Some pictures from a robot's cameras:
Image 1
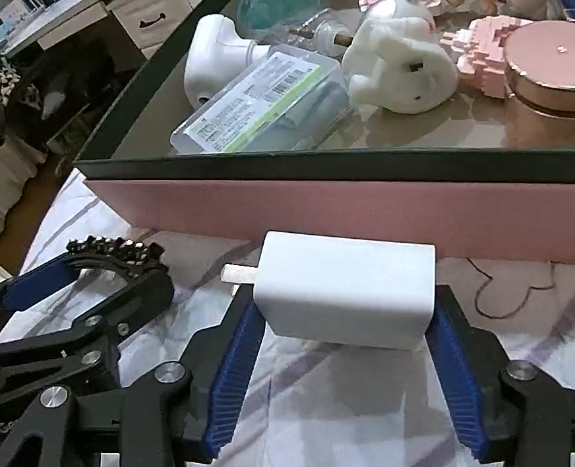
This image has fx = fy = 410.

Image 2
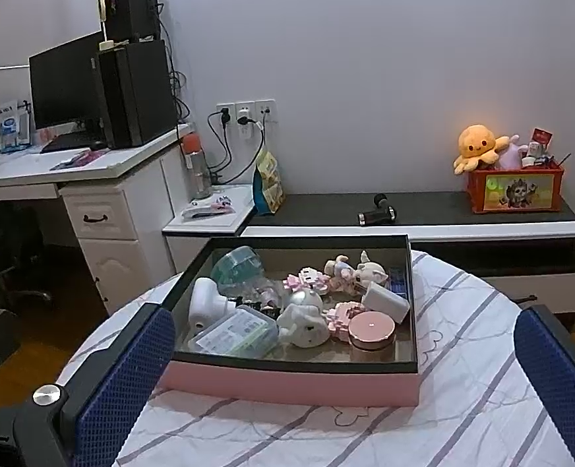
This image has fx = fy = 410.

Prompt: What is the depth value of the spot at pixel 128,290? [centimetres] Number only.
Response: 144.4

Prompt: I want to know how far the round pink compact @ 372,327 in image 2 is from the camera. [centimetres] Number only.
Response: 37.6

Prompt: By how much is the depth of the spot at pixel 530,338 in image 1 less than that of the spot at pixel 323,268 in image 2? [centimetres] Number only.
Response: 44.1

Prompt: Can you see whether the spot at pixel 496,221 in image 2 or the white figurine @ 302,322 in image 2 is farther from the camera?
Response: spot at pixel 496,221 in image 2

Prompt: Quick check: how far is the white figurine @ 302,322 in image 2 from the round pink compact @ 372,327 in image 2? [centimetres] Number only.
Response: 7.6

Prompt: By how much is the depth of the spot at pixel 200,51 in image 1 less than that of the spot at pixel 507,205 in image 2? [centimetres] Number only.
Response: 102.2

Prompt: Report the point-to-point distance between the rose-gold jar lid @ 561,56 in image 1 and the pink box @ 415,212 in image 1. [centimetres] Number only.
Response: 7.8

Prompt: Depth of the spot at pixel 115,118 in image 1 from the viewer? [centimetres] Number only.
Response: 22.8

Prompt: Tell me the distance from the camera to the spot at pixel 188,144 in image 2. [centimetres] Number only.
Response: 155.0

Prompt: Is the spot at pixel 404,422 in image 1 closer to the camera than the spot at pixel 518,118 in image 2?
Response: yes

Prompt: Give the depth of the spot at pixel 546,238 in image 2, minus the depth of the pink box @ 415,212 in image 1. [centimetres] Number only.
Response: 97.0

